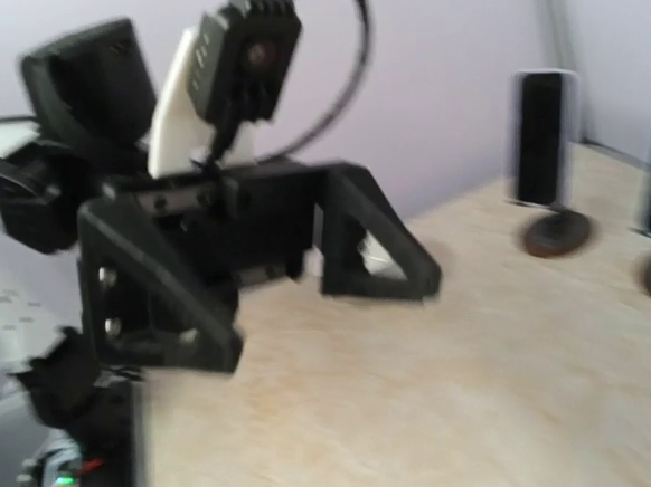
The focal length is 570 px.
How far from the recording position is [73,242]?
0.32 metres

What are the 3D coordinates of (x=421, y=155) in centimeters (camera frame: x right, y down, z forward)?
(14.1, -12.9, 83.0)

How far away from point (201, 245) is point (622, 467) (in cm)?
35.1

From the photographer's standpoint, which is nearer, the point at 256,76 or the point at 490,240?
the point at 256,76

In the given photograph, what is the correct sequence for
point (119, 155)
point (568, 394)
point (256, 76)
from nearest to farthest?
point (256, 76)
point (119, 155)
point (568, 394)

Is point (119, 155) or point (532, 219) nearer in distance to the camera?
point (119, 155)

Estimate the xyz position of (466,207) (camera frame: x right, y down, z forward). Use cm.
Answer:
(19.7, -5.1, 78.2)

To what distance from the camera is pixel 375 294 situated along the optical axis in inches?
10.11

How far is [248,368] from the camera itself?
0.65 metres

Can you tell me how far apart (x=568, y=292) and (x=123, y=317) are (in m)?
0.49

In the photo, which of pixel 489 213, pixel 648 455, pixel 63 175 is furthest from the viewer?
pixel 489 213

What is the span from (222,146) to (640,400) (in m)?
0.39

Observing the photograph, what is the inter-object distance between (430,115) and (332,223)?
58.4 cm

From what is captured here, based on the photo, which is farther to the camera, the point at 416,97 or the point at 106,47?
the point at 416,97

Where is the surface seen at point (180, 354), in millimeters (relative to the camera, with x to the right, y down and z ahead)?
(-49, 38, 189)

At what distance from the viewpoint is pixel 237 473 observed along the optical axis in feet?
1.69

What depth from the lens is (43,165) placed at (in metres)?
0.31

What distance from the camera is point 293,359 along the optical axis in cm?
63.5

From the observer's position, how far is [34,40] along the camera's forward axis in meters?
0.61

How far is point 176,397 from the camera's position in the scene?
2.124ft

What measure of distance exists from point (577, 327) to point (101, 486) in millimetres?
504

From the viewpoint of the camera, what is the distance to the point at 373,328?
2.072 ft

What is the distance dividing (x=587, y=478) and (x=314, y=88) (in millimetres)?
561
